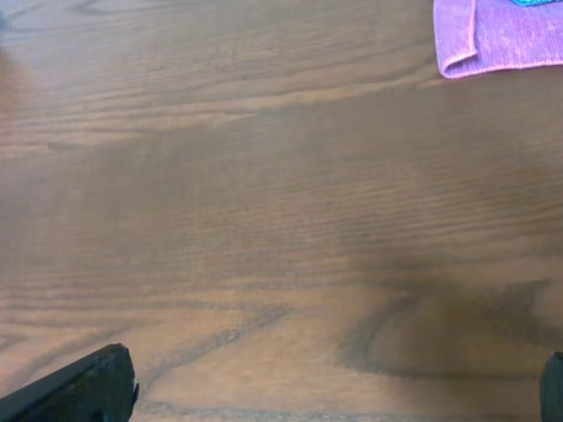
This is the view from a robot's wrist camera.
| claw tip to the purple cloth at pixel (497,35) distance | 34.9cm. |
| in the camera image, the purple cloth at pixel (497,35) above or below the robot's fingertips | Above. |
